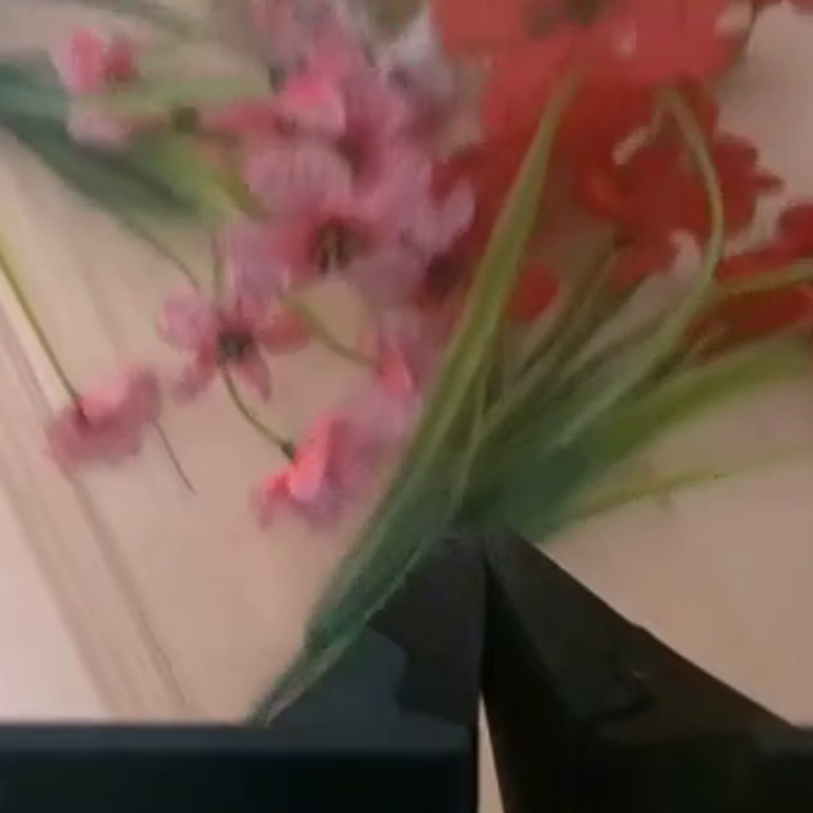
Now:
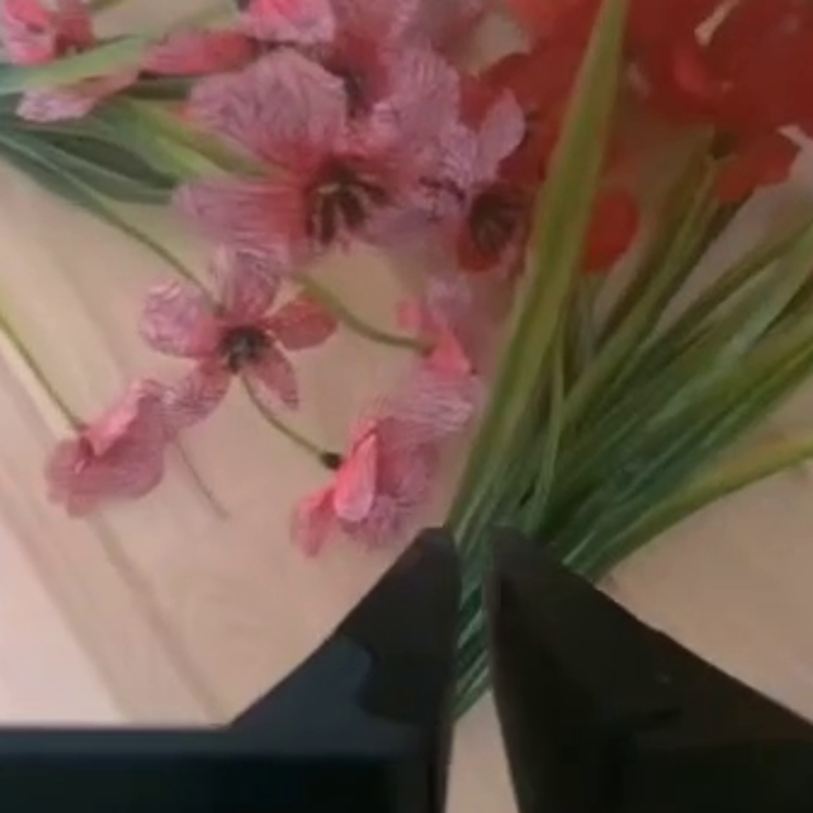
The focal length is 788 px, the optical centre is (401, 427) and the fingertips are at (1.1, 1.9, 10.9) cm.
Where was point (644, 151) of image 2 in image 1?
[562, 237]
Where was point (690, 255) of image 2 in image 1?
[594, 319]
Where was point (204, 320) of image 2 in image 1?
[209, 323]
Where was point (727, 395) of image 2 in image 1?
[610, 432]
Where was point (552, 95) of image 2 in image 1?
[497, 189]
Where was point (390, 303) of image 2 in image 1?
[356, 328]
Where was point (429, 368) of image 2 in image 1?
[380, 384]
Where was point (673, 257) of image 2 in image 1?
[579, 320]
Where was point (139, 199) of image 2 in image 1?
[154, 211]
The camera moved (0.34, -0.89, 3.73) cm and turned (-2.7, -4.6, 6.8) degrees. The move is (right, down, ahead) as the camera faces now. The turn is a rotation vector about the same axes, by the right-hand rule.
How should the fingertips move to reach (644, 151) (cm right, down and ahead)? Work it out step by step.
In image 1: (562, 237)
Lens distortion: small, but there's too little parallax to triangulate reliably
Depth by eye ≈ 14.0 cm
Right of the camera = (x - centre x) · depth / focal length = (644 - 401) · 14.0 / 788 = 4.3 cm
Down from the camera = (y - centre y) · depth / focal length = (151 - 427) · 14.0 / 788 = -4.9 cm
From the fingertips = (right, down, depth) - fingertips = (4.3, -4.9, 14.0) - (1.1, 1.9, 10.9) = (3.2, -6.8, 3.1) cm
Between the fingers? no
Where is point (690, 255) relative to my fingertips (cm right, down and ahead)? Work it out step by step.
In image 1: (594, 319)
Lens distortion: small
Without the rotation = (594, 319) rotated by (2.7, 4.6, -6.8) degrees = (647, 251)
Parallax in x = 647 - 690 = -43 px
Pixels from centre = 647 - 401 = 246 px
Depth = (focal length · move right - pixels from centre · move ahead) / parallax = (788 · 0.34 - 246 · 3.73) / (-43) = (267.92 - 917.58) / (-43) = -649.66 / (-43) = 15.1 cm
Right of the camera = (x - centre x) · depth / focal length = (690 - 401) · 15.1 / 788 = 5.5 cm
Down from the camera = (y - centre y) · depth / focal length = (255 - 427) · 15.1 / 788 = -3.3 cm
From the fingertips = (right, down, depth) - fingertips = (5.5, -3.3, 15.1) - (1.1, 1.9, 10.9) = (4.4, -5.2, 4.2) cm
Between the fingers? no
